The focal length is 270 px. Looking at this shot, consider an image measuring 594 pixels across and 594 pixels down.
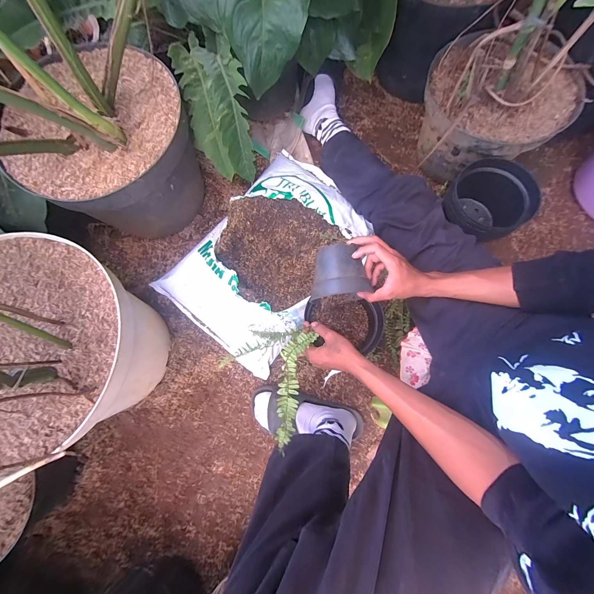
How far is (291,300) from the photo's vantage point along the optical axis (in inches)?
25.97

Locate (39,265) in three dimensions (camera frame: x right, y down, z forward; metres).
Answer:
(-0.451, -0.054, 0.467)

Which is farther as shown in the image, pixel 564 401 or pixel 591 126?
pixel 591 126

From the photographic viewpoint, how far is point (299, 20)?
1.539 ft

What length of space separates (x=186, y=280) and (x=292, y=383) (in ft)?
1.283

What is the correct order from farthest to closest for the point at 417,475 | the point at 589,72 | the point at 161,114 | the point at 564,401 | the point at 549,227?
the point at 549,227 > the point at 589,72 > the point at 161,114 > the point at 417,475 > the point at 564,401

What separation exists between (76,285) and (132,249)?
1.121ft

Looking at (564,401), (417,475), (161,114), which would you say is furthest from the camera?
(161,114)

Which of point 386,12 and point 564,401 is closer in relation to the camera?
point 564,401

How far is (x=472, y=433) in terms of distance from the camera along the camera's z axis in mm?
328

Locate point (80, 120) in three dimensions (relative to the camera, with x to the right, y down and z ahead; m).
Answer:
(-0.366, -0.299, 0.452)

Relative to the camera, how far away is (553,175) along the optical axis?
0.799 metres

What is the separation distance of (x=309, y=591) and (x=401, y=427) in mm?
228

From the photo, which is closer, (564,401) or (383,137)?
(564,401)

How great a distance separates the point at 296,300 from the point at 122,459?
0.578 metres

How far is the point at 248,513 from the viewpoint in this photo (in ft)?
1.981

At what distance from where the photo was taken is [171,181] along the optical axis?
0.592m

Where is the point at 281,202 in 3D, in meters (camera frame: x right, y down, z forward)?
(-0.039, -0.239, 0.673)

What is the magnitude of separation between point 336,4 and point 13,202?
808mm

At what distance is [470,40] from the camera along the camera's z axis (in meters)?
0.651

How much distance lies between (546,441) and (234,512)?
24.76 inches

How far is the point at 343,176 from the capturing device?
0.691 meters

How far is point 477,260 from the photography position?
1.640 feet
